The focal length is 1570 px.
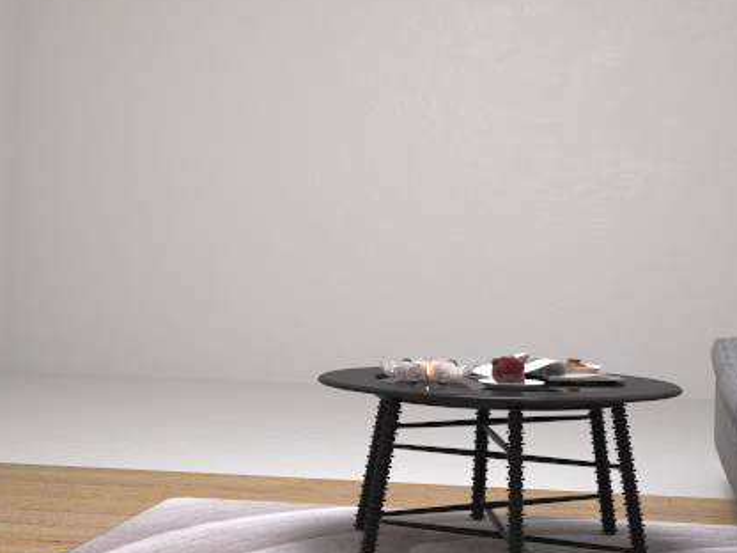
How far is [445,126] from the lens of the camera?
29.2ft

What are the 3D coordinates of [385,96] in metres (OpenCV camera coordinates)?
(0.10, -1.03, 8.96)

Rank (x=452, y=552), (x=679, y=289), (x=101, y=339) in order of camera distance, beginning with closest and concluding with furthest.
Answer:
(x=452, y=552)
(x=679, y=289)
(x=101, y=339)

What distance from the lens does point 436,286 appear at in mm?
8929

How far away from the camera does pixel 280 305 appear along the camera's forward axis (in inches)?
357

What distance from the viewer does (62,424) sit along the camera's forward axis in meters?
6.74

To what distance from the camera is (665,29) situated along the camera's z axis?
28.5 feet

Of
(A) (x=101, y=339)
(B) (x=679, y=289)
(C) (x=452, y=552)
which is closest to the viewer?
(C) (x=452, y=552)

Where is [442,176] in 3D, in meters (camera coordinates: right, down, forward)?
(0.42, -0.57, 8.92)

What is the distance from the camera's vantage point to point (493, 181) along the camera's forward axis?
887 centimetres

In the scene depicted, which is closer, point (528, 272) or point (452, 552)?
point (452, 552)

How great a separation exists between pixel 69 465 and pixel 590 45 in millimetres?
4412

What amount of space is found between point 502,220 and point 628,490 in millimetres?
5010

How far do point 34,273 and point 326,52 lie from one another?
7.12 ft

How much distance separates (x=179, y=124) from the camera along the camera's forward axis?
916cm

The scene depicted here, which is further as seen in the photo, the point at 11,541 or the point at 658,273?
the point at 658,273

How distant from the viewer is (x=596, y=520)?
4541 millimetres

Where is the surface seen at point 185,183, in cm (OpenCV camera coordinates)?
(-107, -54, 916)

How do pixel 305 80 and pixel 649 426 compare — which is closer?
pixel 649 426

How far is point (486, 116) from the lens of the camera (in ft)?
29.1

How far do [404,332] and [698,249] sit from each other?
1718 millimetres

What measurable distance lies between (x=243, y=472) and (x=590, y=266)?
3781 millimetres

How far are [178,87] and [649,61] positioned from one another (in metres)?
2.73
